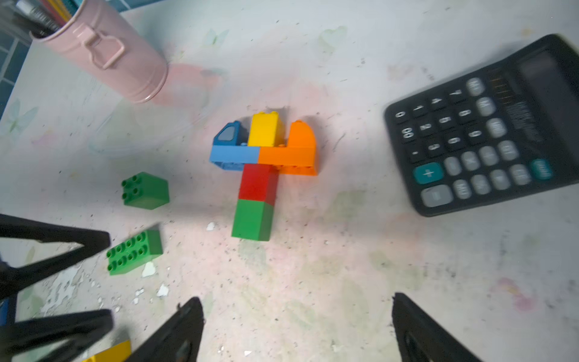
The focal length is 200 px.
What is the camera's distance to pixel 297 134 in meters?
0.23

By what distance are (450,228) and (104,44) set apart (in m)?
0.46

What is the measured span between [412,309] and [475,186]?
163 mm

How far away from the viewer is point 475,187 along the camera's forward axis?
7.26 inches

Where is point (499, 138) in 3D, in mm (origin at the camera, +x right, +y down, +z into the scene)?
(188, -42, 186)

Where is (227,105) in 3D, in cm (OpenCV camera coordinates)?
(-9.8, -11.5, 30.7)

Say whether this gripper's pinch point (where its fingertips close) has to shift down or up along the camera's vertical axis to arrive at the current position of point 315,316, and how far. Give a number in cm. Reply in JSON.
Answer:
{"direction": "down", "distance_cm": 7.2}

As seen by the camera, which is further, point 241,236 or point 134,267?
point 134,267

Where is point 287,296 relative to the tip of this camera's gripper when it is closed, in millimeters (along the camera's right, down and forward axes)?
(-6, 58, 125)

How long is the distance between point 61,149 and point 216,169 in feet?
1.15

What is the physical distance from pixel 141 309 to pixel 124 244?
8.2cm

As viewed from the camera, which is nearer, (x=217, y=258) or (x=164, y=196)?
(x=217, y=258)

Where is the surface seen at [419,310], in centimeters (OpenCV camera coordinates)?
(5.1, 4.6, 8.1)

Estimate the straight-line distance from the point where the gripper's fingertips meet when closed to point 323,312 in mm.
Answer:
135

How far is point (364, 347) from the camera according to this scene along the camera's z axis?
192 mm

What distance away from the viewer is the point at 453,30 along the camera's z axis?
0.806 feet

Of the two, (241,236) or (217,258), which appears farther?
(217,258)

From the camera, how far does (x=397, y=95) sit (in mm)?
244

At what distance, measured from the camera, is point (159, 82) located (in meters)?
0.34

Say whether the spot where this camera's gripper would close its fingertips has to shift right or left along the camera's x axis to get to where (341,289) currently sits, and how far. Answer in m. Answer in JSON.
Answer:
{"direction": "right", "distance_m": 0.050}

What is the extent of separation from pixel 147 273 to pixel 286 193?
8.45 inches

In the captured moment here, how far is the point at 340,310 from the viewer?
0.668 ft

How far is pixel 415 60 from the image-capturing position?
24.9 cm

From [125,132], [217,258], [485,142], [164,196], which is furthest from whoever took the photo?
[125,132]

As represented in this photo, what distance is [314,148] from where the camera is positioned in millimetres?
219

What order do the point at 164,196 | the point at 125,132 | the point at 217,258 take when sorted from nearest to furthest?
the point at 217,258, the point at 164,196, the point at 125,132

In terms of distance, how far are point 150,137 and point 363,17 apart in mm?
365
